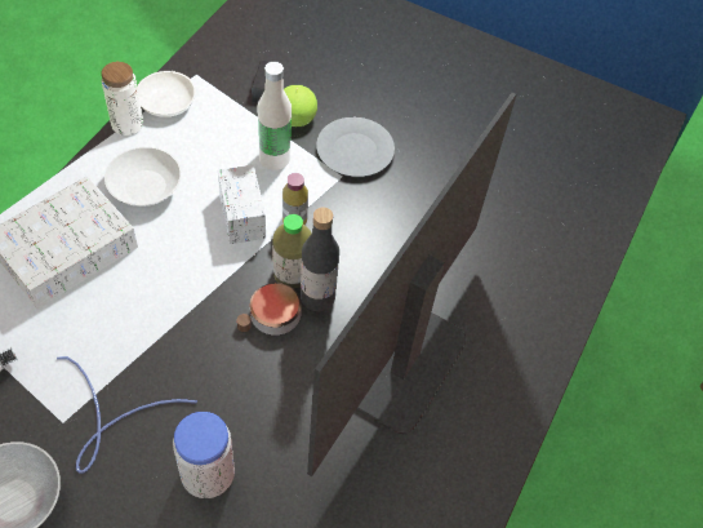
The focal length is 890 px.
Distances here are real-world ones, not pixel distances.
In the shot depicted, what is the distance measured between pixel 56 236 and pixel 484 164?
717 millimetres

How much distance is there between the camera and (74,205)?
5.008ft

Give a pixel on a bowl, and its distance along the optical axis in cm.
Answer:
[142,176], 164.0 cm

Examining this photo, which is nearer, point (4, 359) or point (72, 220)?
point (4, 359)

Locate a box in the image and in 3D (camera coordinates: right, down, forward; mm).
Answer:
(61, 240), at (-482, -39, 1485)

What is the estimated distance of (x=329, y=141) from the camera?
171.0cm

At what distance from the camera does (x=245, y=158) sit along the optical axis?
1685 millimetres

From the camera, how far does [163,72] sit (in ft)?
5.75

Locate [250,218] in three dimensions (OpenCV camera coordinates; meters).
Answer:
(-0.172, -0.077, 1.526)

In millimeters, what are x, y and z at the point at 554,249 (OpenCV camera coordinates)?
(366, -26, 1615)

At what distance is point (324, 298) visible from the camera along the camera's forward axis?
4.856 ft

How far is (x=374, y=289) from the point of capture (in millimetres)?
1071

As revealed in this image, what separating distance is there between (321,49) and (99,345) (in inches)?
31.21

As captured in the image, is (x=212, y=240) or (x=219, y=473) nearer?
(x=219, y=473)

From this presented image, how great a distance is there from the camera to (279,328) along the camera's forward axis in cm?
145.9

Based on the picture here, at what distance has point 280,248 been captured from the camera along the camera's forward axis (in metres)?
1.45

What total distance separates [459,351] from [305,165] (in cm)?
47.3

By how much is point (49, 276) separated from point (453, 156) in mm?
773
